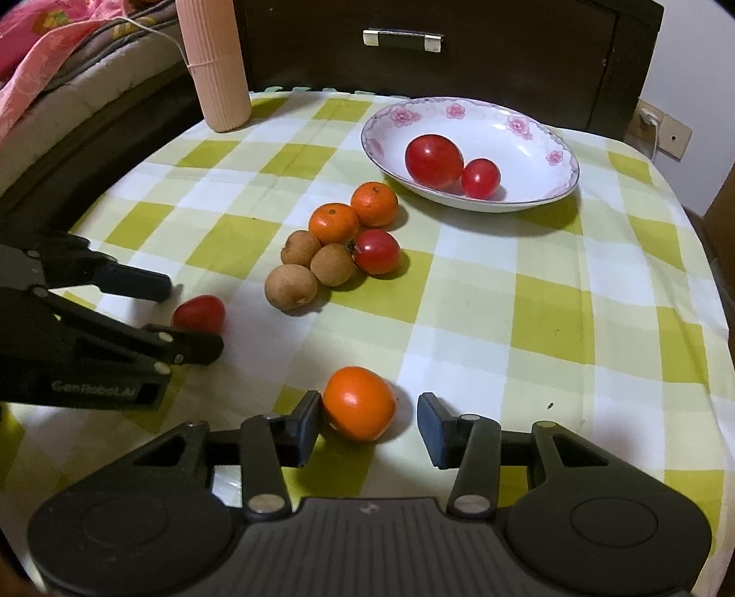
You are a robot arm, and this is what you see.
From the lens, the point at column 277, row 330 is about 7.8 in away.
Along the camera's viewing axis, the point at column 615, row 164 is 11.4 in out.
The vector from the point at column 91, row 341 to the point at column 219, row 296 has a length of 4.7 in.
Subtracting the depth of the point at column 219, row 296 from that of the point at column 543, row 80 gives 3.4 in.
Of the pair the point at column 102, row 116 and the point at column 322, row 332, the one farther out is the point at column 102, row 116.
